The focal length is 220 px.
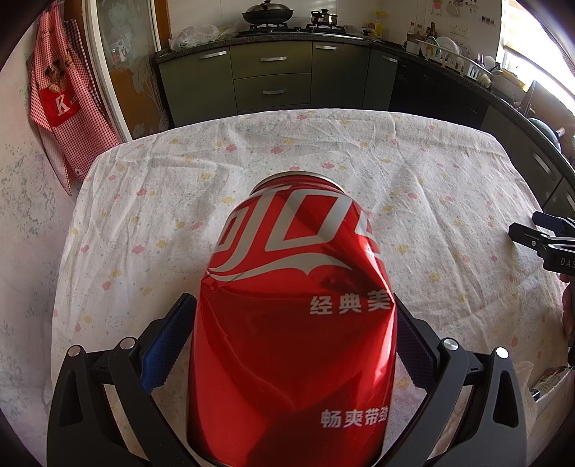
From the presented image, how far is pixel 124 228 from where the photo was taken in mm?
144

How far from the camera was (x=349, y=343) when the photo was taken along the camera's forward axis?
0.055 meters

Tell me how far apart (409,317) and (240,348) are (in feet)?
0.232

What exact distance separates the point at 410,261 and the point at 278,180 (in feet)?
0.330

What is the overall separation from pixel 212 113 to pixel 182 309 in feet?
4.432

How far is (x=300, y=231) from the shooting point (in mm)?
75

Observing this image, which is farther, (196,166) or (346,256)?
(196,166)

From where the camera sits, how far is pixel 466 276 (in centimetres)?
11.9

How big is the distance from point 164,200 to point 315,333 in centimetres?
15.9

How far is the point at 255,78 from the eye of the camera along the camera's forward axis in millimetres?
1018

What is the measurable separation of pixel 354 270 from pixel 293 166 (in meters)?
0.138

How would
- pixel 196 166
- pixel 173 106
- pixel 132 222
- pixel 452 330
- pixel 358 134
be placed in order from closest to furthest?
pixel 452 330 → pixel 132 222 → pixel 196 166 → pixel 358 134 → pixel 173 106

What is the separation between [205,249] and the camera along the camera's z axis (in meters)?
0.135

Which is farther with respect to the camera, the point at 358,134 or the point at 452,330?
the point at 358,134

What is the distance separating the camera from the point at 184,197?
0.163 m

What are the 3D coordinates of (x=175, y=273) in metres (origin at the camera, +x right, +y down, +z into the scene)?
(-0.068, 0.023, 0.125)

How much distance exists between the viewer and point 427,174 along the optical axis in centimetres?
18.3

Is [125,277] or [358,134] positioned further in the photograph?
[358,134]

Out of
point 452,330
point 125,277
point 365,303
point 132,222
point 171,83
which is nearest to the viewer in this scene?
point 365,303

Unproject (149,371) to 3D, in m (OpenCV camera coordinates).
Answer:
(-0.049, 0.048, 0.057)

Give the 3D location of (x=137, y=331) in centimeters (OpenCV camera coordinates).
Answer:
(-8.8, 5.6, 10.1)

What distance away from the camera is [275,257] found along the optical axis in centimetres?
7.4
